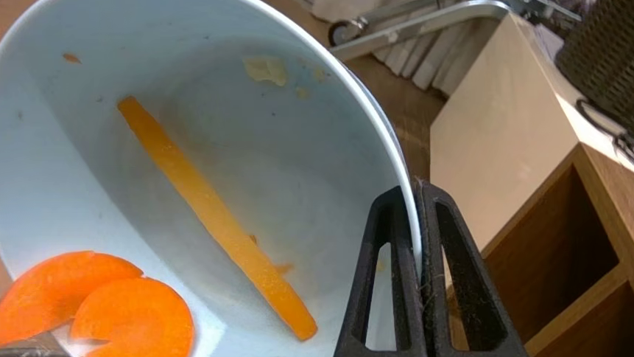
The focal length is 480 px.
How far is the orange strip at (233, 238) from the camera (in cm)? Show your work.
Real size ≈ 9.6 cm
Endpoints: (122, 99), (311, 336)
Apparent size = √((311 - 122)² + (336 - 99)²) = 303 px
Depth = focal length · real size / apparent size = 480 · 9.6 / 303 = 15.2 cm
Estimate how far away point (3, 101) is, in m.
0.115
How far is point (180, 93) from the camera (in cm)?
14.7
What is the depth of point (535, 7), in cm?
94.0
